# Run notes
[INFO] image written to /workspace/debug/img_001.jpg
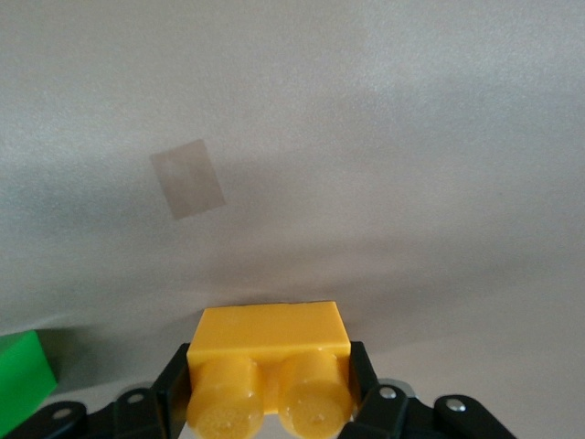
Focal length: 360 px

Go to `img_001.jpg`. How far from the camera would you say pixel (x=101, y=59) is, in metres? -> 0.14
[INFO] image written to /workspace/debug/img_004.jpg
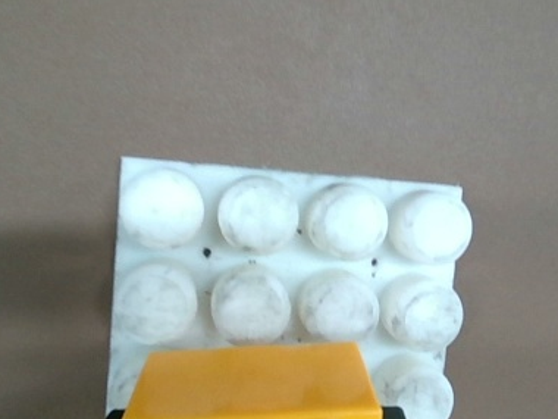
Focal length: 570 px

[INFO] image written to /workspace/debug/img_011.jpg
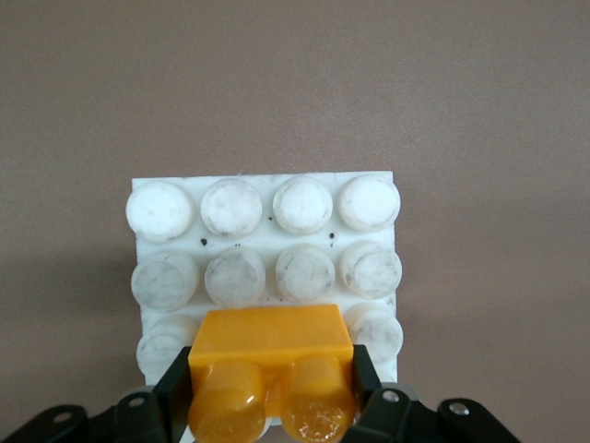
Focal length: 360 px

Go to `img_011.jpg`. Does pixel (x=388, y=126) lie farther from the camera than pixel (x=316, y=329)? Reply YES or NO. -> YES
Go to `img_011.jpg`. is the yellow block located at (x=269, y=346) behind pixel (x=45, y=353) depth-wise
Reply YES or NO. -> NO
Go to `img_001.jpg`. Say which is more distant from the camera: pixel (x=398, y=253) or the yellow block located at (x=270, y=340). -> pixel (x=398, y=253)
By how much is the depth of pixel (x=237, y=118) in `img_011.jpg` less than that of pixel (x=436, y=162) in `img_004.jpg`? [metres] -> 0.05
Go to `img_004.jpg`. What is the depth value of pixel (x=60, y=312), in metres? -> 0.21
